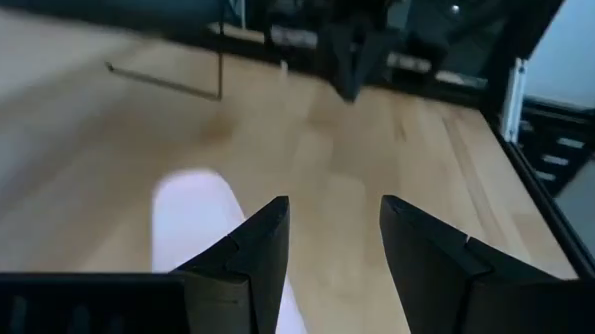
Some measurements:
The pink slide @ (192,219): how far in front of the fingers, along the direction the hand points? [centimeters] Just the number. 15.7
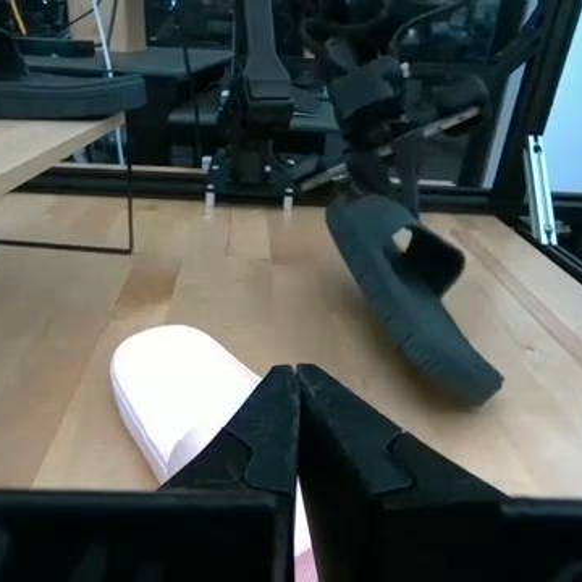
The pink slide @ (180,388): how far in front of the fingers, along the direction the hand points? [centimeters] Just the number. 18.2
